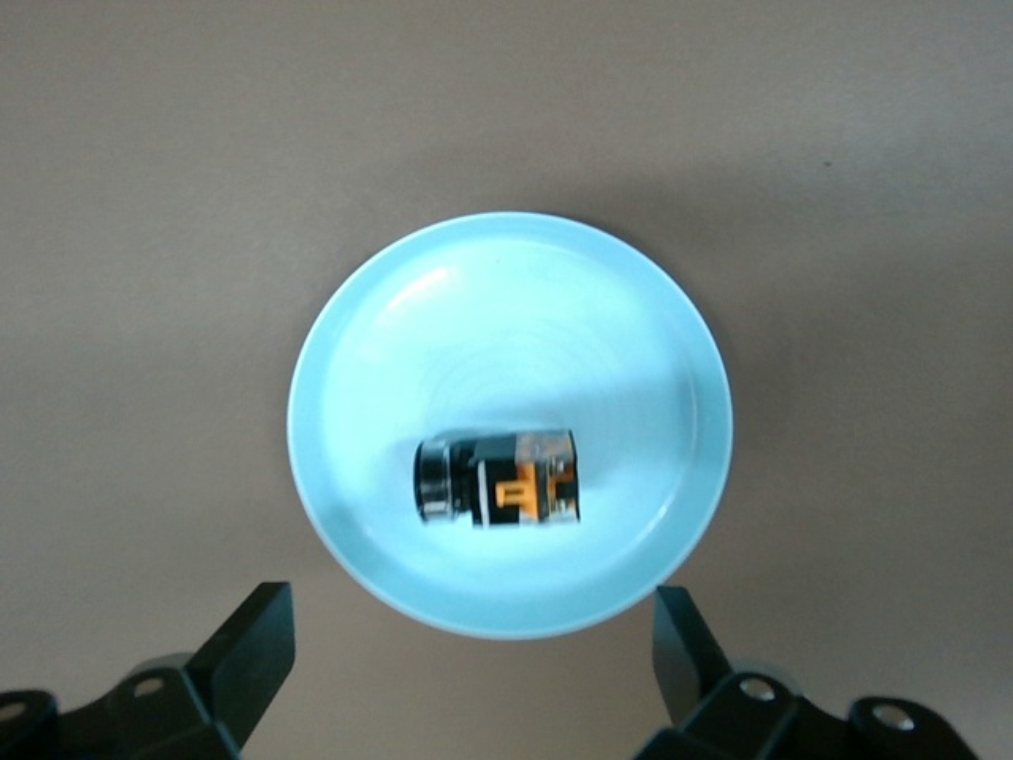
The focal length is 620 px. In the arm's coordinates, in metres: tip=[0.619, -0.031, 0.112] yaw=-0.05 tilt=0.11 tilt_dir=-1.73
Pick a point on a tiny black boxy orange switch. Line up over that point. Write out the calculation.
Tiny black boxy orange switch: at (497, 480)
Where the gripper would land: (487, 507)
Offset right in the image: about 0.003 m
Offset up in the image: about 0.011 m
Image right, in the arm's axes = (cos(yaw), sin(yaw)) = (cos(-0.05), sin(-0.05)) = (0.999, -0.050)
Image up, in the arm's axes = (-sin(yaw), cos(yaw)) = (0.050, 0.999)
Move = offset right * image right + offset up * image up = 0.003 * (0.999, -0.050) + 0.011 * (0.050, 0.999) = (0.004, 0.011) m
Target = tip + move = (0.619, -0.031) + (0.004, 0.011) = (0.623, -0.020) m
Distance to move = sqrt(0.004^2 + 0.011^2) = 0.012 m
Lined up before the move (within 0.02 m)? 0.012 < 0.02, so yes
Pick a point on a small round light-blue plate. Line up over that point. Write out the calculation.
Small round light-blue plate: at (523, 303)
Where the gripper would land: (487, 507)
Offset right in the image: about 0.015 m
Offset up in the image: about 0.078 m
Image right, in the arm's axes = (cos(yaw), sin(yaw)) = (cos(-0.05), sin(-0.05)) = (0.999, -0.050)
Image up, in the arm's axes = (-sin(yaw), cos(yaw)) = (0.050, 0.999)
Move = offset right * image right + offset up * image up = 0.015 * (0.999, -0.050) + 0.078 * (0.050, 0.999) = (0.019, 0.077) m
Target = tip + move = (0.619, -0.031) + (0.019, 0.077) = (0.638, 0.046) m
Distance to move = sqrt(0.019^2 + 0.077^2) = 0.079 m
Lined up before the move (within 0.02 m)? 0.079 >= 0.02, so no
